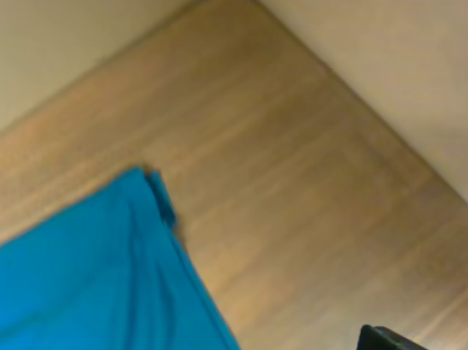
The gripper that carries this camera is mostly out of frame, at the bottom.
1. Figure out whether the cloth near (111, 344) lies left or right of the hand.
left
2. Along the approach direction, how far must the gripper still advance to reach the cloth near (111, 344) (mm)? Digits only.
261
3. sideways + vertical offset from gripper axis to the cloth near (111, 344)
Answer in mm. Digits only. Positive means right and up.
(-78, -262)
